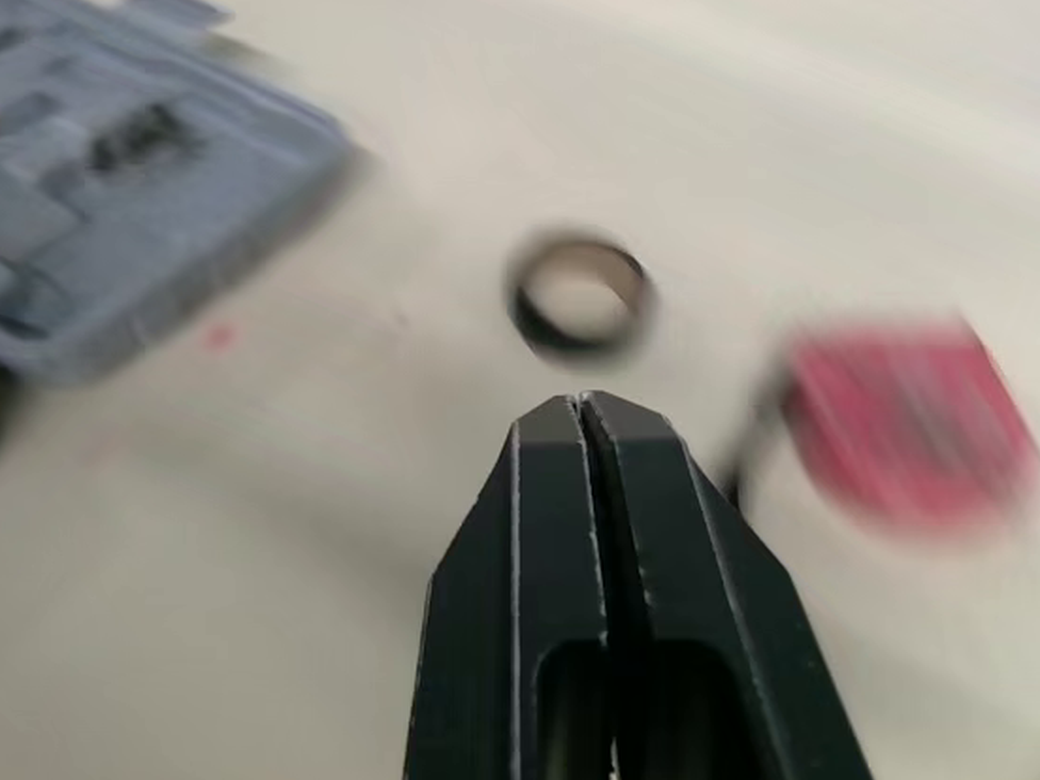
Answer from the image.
I'm curious how wide the black tape roll at (592, 257) is. Answer in mm.

44 mm.

distance from camera to the black tape roll at (592, 257), in mm?

237 mm.

